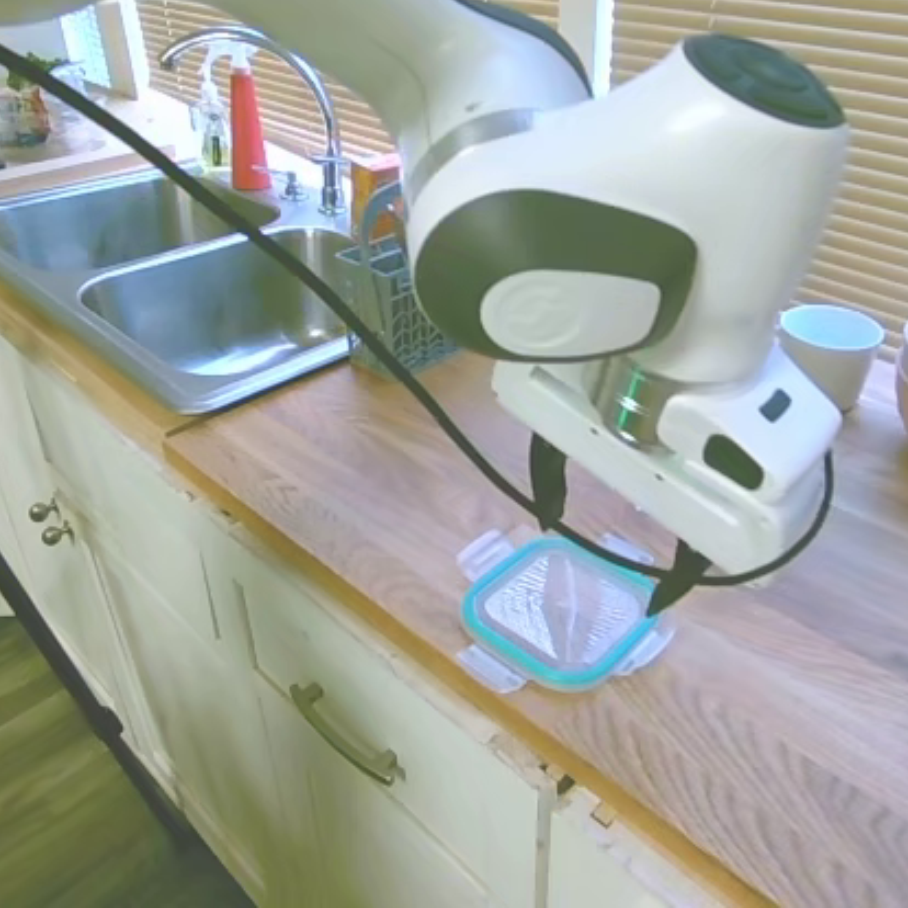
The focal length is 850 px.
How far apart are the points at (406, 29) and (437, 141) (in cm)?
5.8
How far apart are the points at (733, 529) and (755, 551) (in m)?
0.01
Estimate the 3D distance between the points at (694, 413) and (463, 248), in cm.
14.3
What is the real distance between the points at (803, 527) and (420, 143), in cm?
25.8
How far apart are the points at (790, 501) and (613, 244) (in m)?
0.17
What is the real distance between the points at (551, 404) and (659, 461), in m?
0.07
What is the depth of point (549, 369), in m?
0.48
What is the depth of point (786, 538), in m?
0.41
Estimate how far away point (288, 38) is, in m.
0.36
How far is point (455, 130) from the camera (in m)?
0.35
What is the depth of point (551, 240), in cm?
30.9
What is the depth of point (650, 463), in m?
0.46
